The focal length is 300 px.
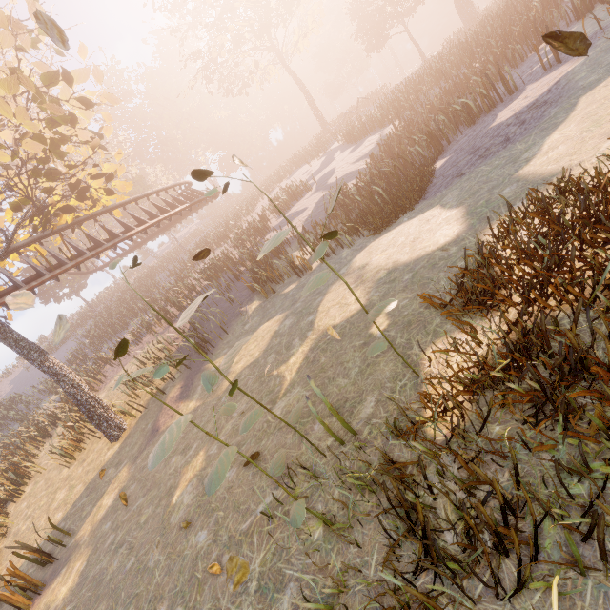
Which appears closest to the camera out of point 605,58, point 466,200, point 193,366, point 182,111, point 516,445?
point 516,445

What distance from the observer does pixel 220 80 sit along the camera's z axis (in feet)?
110

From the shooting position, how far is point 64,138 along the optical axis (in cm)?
1020

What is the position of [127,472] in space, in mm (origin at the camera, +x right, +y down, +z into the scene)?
(-5441, 5120, 9336)

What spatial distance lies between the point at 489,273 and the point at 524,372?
159cm

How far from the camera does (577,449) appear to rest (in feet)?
6.96

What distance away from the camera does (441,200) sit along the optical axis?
7.77 m

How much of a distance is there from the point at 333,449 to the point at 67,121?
12.6m

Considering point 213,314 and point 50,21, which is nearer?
point 50,21

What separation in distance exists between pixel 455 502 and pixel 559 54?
14.1m

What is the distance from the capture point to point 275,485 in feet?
13.2

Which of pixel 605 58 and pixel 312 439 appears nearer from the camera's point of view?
pixel 312 439

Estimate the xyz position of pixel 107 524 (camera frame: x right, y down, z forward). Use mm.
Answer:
(-4858, 5397, 7492)

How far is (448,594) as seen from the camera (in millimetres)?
2037

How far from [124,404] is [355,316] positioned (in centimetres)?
1349

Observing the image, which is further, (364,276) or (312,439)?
(364,276)

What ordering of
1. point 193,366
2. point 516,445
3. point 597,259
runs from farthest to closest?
1. point 193,366
2. point 597,259
3. point 516,445

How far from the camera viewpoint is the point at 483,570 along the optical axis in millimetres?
2002

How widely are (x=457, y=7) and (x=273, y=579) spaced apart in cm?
5048

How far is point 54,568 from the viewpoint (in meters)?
7.80

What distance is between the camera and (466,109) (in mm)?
11477

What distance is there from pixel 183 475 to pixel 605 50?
1418cm

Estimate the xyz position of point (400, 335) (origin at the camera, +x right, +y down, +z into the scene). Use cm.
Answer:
(143, 46, 456)
